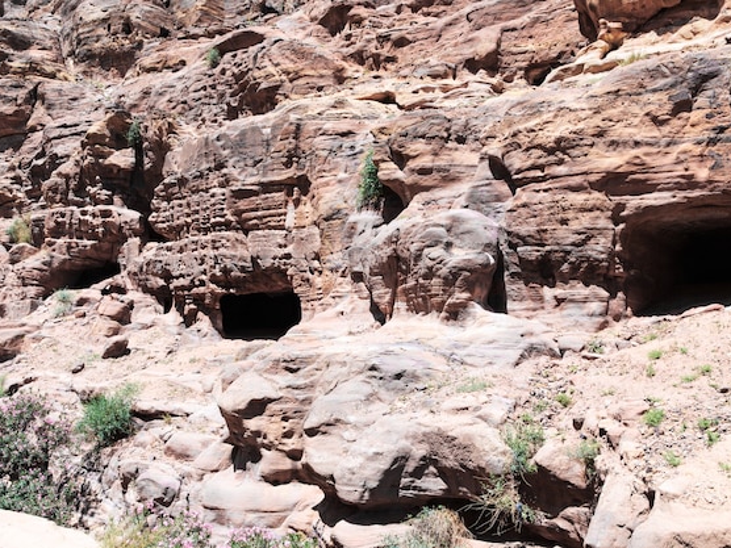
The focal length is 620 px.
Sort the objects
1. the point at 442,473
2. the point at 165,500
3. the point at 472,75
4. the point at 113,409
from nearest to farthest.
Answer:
the point at 442,473
the point at 165,500
the point at 113,409
the point at 472,75

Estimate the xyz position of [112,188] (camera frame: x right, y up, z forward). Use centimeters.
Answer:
(-836, 282, 2066)

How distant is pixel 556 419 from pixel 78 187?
1891 centimetres

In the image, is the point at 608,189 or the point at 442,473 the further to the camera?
the point at 608,189

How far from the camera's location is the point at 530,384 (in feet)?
23.9

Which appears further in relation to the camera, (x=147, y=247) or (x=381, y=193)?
(x=147, y=247)

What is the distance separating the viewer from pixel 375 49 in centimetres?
1872

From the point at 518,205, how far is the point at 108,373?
1061 centimetres

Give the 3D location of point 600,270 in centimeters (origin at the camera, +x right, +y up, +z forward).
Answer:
(347, 6, 920)

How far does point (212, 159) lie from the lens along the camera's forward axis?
1709 cm

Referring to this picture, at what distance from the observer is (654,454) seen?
5.09 metres

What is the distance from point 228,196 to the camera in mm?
16633

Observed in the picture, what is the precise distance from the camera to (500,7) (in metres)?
17.2

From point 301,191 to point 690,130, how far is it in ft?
30.5

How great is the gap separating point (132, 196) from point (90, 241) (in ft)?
6.51

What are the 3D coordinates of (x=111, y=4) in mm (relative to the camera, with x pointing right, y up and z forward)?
(-11958, 12669, 29420)

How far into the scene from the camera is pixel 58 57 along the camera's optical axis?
95.5ft

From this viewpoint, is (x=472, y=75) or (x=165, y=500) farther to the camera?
(x=472, y=75)

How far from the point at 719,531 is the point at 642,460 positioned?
1054mm

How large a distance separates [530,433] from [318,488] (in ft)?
9.59

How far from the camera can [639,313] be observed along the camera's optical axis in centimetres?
933

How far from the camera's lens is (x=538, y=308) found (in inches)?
380

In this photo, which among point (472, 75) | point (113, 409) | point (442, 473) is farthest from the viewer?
point (472, 75)
